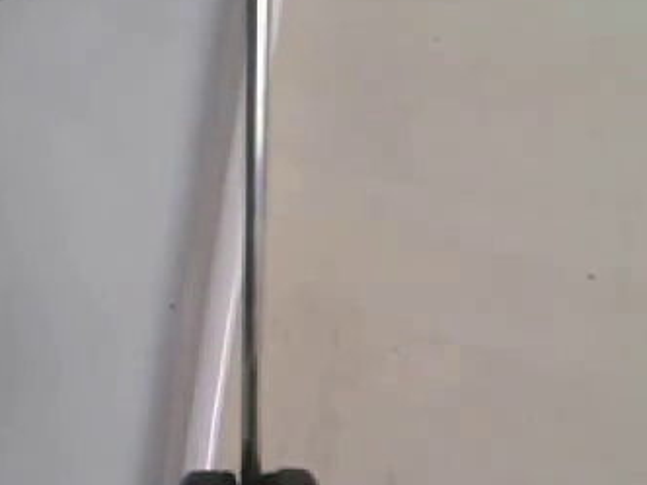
point (195, 431) depth estimate: 21.0 cm
direct distance point (41, 184)–point (195, 431): 7.6 cm
point (275, 433) distance to camera: 21.3 cm
point (41, 184) vs point (529, 482) nearer camera: Point (529, 482)
camera-to-point (190, 394) distance: 21.6 cm
measured depth of point (365, 131): 21.6 cm
